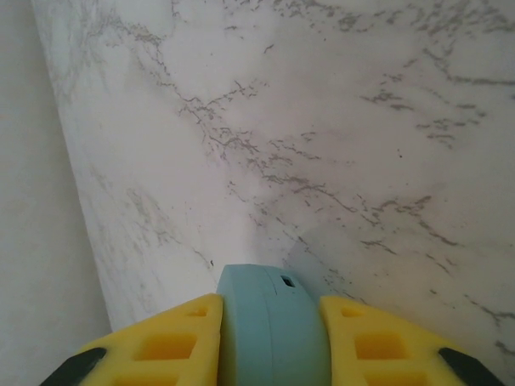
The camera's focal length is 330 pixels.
What is the separation between the fingertips and the teal case located at column 274, row 327 in meters? Round it.
=> 0.02
